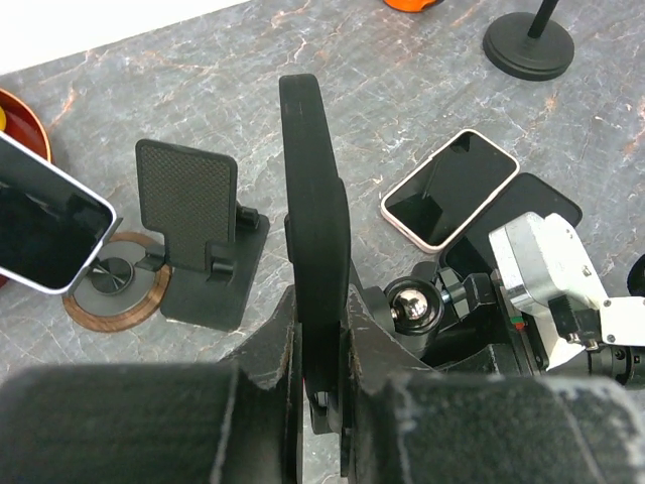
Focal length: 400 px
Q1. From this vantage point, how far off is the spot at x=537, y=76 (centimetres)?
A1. 47.9

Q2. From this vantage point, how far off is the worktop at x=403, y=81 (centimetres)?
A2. 47.6

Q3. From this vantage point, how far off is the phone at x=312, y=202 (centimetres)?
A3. 9.2

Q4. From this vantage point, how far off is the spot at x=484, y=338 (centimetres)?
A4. 23.8

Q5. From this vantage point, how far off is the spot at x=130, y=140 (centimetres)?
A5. 42.2

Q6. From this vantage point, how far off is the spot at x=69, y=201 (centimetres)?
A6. 27.3

